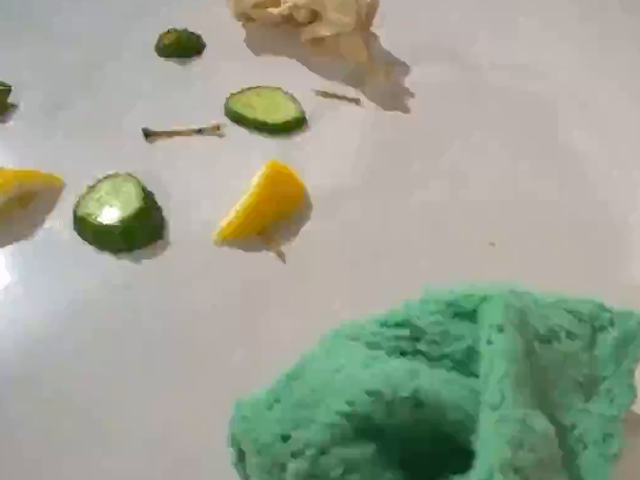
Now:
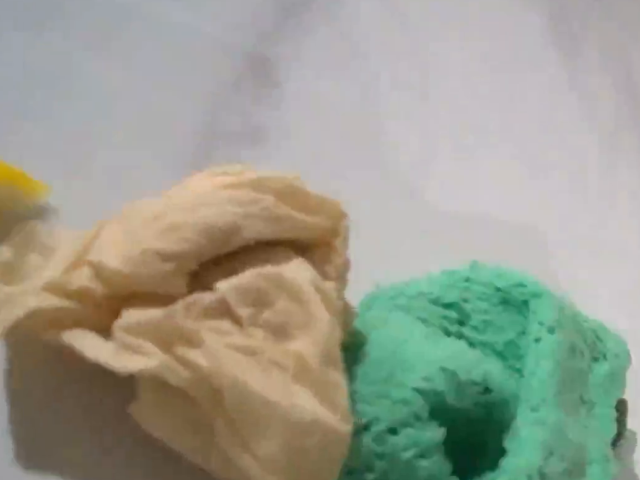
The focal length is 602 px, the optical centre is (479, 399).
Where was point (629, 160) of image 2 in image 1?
out of view
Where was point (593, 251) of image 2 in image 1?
out of view
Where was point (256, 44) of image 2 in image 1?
out of view
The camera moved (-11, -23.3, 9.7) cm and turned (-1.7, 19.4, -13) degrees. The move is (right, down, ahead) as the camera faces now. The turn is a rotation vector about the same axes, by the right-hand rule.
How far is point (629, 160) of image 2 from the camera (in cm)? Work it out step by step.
Match in image 1: out of view, so can't triangulate
Estimated depth: about 30.7 cm
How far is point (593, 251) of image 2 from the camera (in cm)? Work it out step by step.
Match in image 1: out of view, so can't triangulate
Estimated depth: about 23.7 cm
